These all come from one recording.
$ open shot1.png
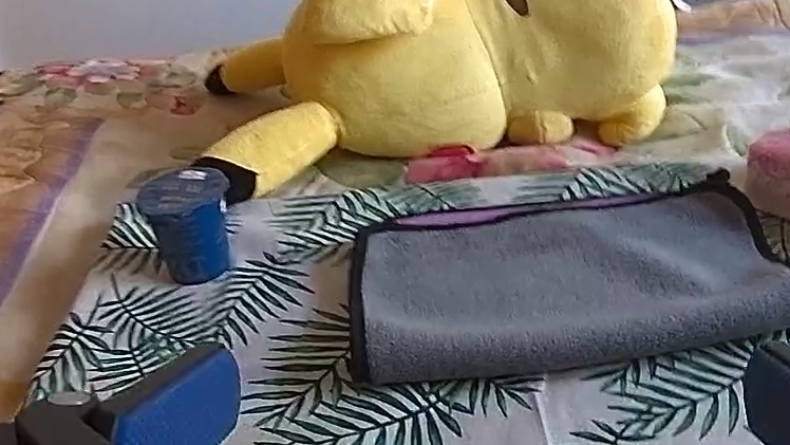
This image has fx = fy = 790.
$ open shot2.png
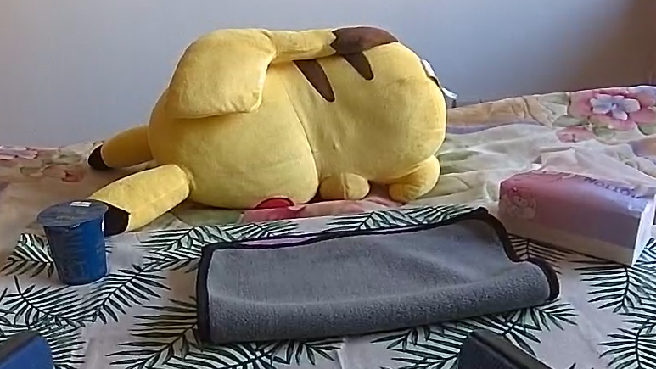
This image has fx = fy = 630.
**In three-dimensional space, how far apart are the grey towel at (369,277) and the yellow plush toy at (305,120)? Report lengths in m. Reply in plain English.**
The actual distance between the grey towel at (369,277) and the yellow plush toy at (305,120) is close to 0.296 m.

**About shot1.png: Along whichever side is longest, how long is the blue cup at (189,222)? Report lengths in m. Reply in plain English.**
Measured along its longest side, the blue cup at (189,222) is about 0.084 m.

